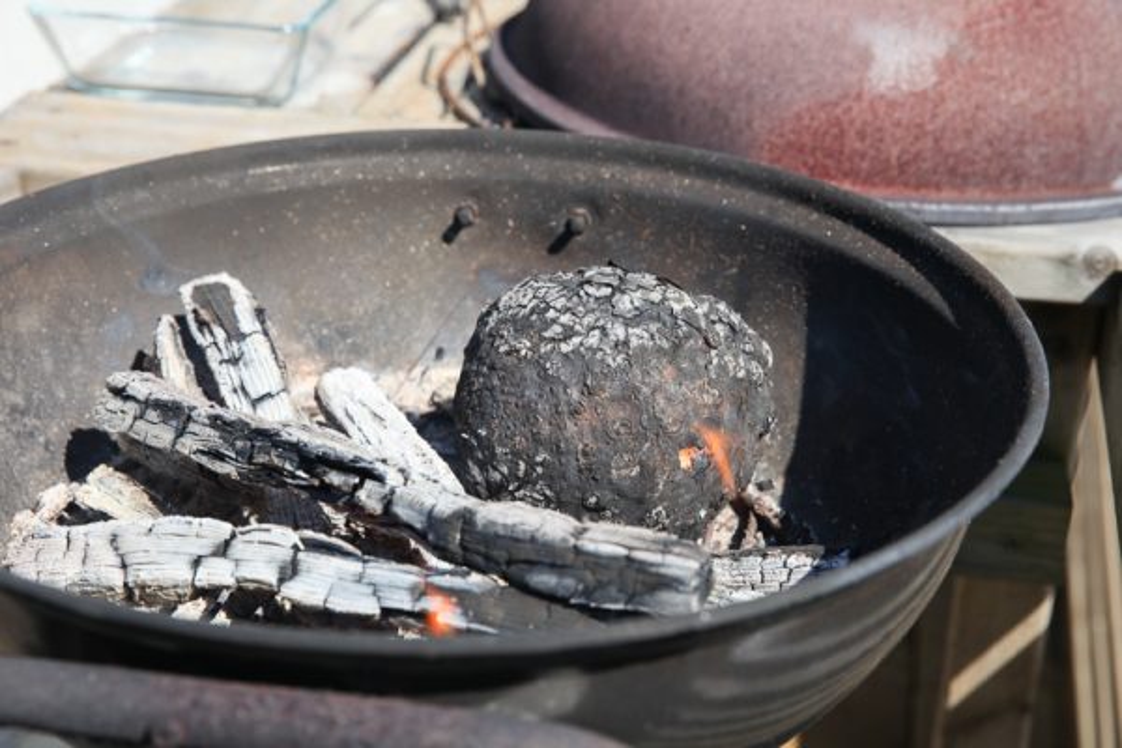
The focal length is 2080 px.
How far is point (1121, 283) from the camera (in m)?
1.180
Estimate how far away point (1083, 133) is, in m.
1.219
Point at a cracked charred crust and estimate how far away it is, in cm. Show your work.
Location: (612, 399)
Opposite edges: (459, 391), (769, 402)
Size in the image = sqrt((769 - 459)^2 + (402 - 391)^2) = 310 px
Real size: about 14.4 cm
Depth = focal length * real size / size in the image = 2080 * 14.4 / 310 = 96.6 cm
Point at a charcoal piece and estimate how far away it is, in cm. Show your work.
Location: (416, 507)
Opposite edges: (101, 401), (702, 597)
Size in the image = sqrt((702 - 101)^2 + (597 - 401)^2) = 632 px
Real size: about 27.1 cm
Depth = focal length * real size / size in the image = 2080 * 27.1 / 632 = 89.2 cm
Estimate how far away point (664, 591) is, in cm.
84.7
